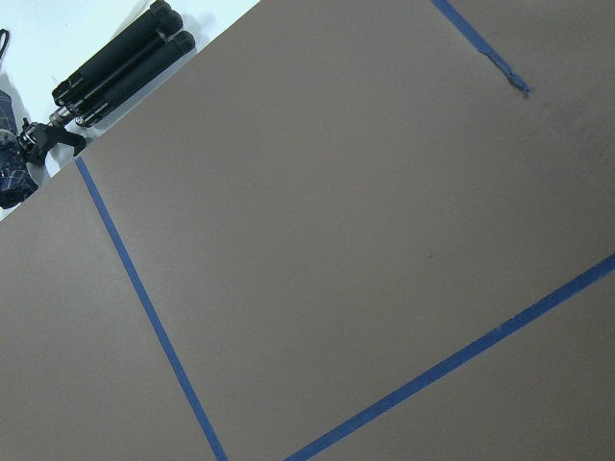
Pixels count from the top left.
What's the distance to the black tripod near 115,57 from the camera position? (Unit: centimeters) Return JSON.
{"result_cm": 58.2}
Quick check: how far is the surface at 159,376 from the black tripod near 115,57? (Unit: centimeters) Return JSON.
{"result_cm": 41.0}
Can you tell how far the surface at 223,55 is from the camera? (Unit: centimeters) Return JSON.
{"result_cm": 47.7}
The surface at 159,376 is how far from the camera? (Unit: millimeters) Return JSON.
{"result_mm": 443}
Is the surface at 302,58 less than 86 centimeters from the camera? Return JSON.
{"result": true}
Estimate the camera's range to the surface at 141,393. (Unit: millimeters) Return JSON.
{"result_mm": 445}
